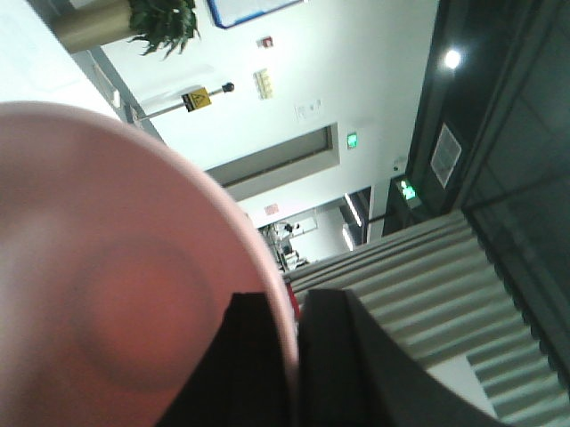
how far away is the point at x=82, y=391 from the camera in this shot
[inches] 5.9 in
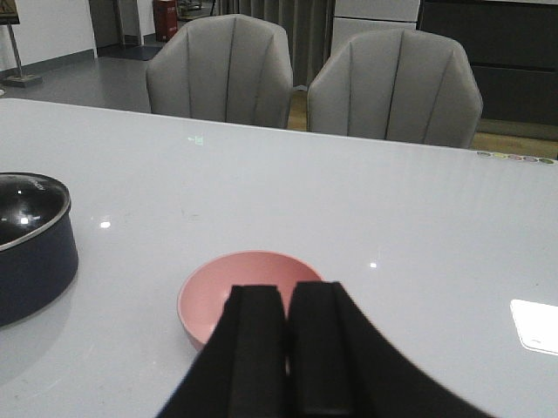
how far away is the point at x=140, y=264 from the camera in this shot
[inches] 19.9 in
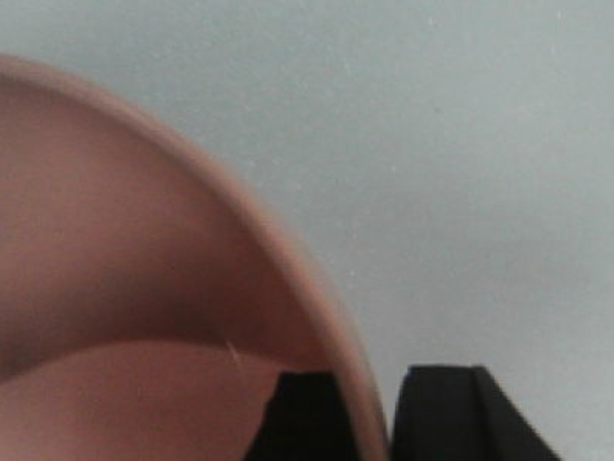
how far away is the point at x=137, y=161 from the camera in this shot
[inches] 5.6 in
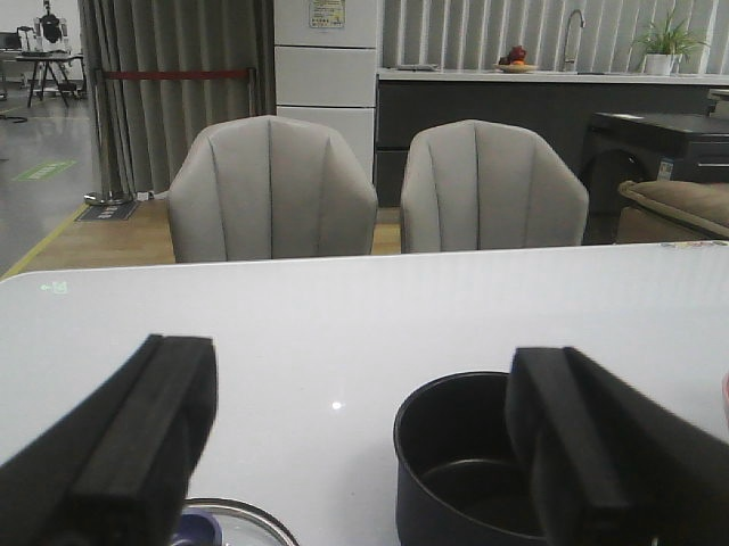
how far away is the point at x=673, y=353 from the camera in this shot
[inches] 26.1 in
